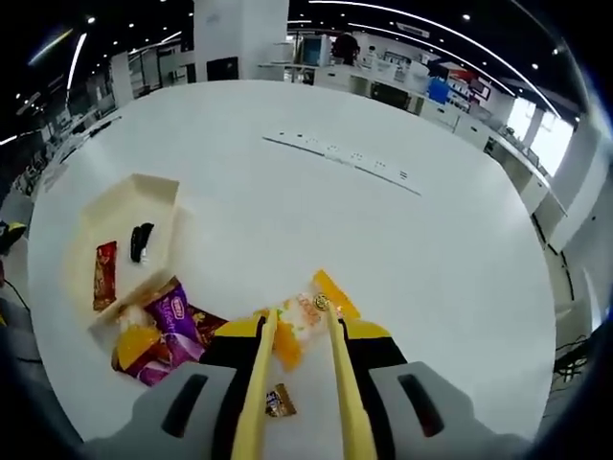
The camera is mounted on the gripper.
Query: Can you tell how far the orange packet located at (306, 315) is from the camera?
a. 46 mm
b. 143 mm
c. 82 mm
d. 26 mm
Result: b.
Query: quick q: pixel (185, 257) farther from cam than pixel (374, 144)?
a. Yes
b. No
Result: b.
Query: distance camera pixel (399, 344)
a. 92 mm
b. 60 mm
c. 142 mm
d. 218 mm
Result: c.
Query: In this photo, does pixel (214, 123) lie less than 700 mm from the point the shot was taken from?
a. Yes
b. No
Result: a.
